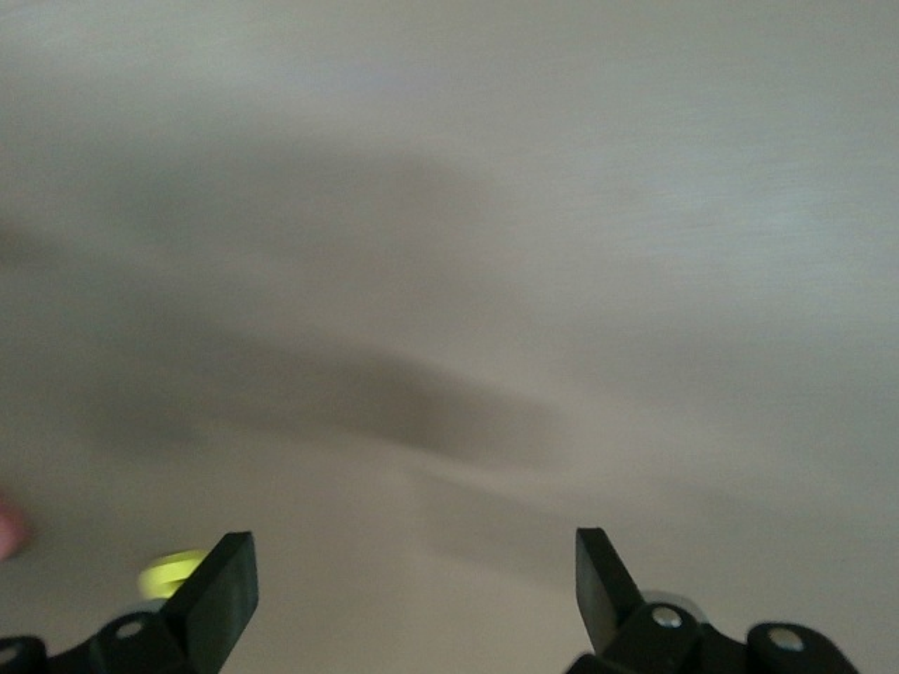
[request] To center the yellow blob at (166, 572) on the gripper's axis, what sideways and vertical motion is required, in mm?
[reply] It's 113mm to the left and 49mm down.
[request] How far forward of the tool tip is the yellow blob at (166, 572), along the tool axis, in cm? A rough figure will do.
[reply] About 7cm, forward only.
